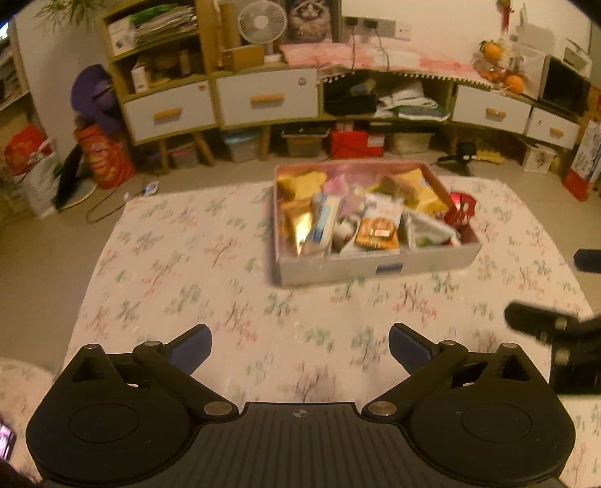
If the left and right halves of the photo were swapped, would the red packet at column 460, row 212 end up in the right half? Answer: no
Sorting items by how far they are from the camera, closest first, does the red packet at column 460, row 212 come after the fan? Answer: no
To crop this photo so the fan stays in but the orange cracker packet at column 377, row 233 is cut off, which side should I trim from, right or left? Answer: right
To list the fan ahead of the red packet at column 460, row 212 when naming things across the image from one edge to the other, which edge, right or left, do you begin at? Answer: left
